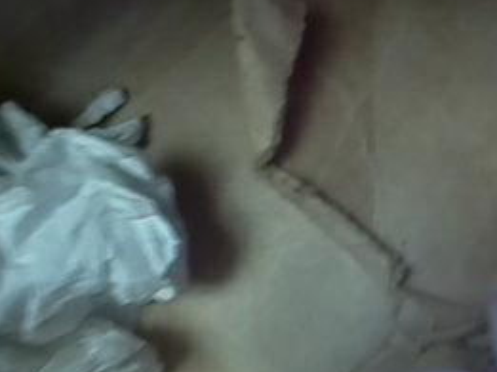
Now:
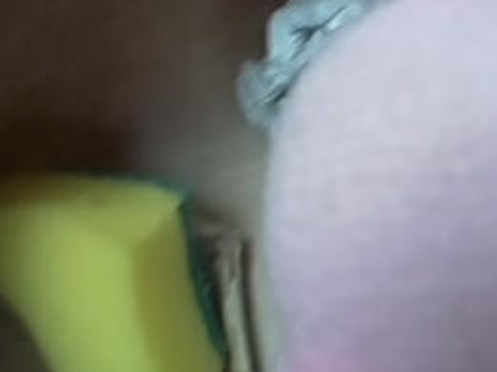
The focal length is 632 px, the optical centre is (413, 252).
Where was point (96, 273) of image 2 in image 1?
out of view
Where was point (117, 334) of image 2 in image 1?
out of view
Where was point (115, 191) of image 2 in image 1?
out of view
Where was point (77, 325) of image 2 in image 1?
out of view
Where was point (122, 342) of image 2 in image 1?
out of view
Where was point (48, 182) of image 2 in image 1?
out of view
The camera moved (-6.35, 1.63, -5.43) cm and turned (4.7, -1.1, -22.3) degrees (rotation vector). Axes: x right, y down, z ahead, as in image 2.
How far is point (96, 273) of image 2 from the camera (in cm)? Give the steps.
Match in image 1: out of view, so can't triangulate
Depth ≈ 12.6 cm
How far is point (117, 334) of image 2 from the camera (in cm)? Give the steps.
Match in image 1: out of view, so can't triangulate
Depth ≈ 13.1 cm
